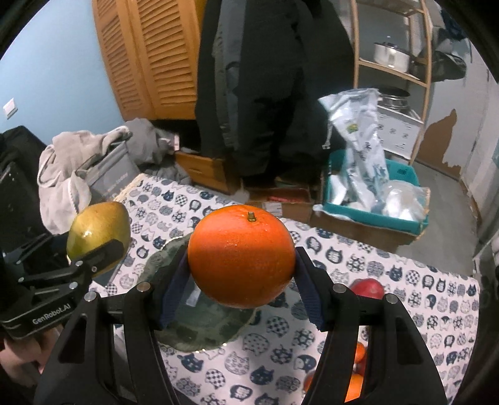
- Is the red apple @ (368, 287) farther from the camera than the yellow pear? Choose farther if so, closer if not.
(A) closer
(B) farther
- B
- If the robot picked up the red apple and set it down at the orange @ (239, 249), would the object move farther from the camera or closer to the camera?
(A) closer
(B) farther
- A
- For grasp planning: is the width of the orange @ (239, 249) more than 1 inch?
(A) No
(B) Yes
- B
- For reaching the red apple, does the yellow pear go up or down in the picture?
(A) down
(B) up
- A
